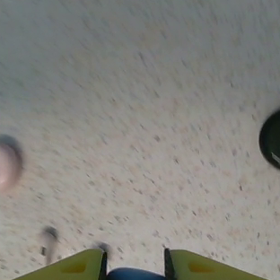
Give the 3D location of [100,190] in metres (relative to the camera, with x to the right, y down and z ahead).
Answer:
(-0.034, 0.044, 0.305)

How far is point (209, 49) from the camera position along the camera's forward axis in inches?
11.35

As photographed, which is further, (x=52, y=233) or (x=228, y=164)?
(x=52, y=233)

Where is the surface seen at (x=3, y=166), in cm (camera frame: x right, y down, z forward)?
(-12.7, 2.5, 32.3)

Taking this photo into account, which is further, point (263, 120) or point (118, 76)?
point (118, 76)

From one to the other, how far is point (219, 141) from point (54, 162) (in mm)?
150

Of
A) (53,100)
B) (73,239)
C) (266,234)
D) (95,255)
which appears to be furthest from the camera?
(53,100)

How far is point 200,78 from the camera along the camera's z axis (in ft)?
0.945

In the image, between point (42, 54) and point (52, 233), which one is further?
point (42, 54)

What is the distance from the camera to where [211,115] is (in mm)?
282

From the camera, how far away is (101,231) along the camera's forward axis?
30.0 centimetres

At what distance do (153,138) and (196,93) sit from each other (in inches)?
1.99

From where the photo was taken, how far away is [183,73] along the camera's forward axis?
0.293m

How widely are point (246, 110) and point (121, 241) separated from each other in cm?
14.6

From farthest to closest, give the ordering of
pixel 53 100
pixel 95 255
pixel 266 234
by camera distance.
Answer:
pixel 53 100
pixel 266 234
pixel 95 255

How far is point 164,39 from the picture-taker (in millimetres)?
303

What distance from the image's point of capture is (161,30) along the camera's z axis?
30.4 cm

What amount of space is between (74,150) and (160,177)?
84 mm

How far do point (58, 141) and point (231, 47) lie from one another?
17.3 cm

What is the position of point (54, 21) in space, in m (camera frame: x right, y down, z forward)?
(-0.085, -0.117, 0.343)

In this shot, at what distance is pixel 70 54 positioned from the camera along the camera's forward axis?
1.090ft

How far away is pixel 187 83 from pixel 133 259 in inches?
5.93

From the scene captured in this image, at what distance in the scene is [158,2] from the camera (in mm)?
309
